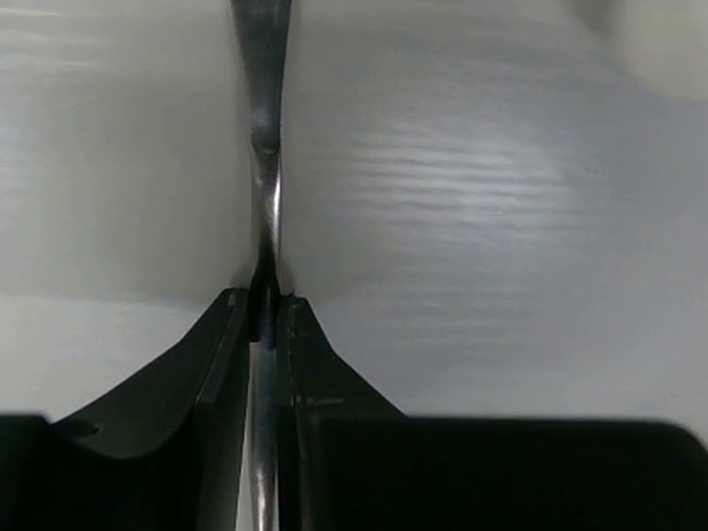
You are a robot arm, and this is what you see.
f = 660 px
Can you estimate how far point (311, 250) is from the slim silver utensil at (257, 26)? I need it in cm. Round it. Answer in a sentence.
Taking depth into account, the slim silver utensil at (257, 26) and point (311, 250) are 5 cm apart.

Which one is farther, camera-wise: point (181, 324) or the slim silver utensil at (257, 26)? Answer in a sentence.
Of point (181, 324) and the slim silver utensil at (257, 26), the more remote from the camera is point (181, 324).

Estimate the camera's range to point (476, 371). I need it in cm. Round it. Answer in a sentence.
The depth of point (476, 371) is 18 cm.

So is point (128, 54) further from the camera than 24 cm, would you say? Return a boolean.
false

